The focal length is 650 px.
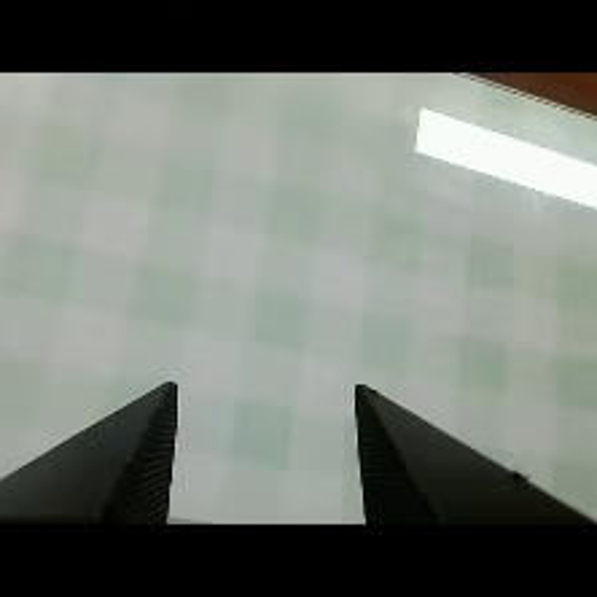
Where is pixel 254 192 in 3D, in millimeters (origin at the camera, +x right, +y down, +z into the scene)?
(-31, -74, 450)

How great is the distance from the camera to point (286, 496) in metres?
0.405

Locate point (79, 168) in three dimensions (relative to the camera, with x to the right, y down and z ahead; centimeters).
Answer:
(-14.3, -8.5, 41.9)

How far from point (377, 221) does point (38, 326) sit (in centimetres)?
24.2

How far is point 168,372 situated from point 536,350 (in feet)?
0.888

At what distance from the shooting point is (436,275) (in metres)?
0.475

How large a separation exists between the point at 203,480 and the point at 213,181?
19.8 cm

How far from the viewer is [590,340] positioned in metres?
0.500

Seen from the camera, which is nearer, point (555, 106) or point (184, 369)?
point (184, 369)

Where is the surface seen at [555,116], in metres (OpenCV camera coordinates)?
(0.212, -0.150, 0.542)

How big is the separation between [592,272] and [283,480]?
0.973 feet

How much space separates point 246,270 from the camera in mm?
434

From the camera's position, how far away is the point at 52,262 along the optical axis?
1.308 ft

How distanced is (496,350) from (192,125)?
10.64 inches

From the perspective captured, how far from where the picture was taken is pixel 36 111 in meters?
0.418

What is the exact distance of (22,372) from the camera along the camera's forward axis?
378 millimetres

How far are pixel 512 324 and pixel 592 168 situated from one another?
163 millimetres

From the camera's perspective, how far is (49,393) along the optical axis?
1.246ft

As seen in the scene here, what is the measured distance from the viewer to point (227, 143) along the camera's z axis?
17.81 inches

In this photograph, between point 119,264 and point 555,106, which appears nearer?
point 119,264
